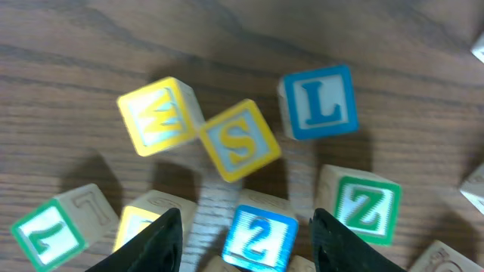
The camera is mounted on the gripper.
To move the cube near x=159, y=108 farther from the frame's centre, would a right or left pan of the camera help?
Right.
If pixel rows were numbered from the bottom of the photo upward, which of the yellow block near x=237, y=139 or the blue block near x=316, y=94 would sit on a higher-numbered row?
The blue block.
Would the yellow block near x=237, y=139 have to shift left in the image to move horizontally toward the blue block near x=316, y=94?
No.
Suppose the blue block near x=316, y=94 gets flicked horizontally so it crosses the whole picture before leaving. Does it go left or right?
Left.
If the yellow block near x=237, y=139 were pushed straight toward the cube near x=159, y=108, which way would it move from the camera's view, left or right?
Left.
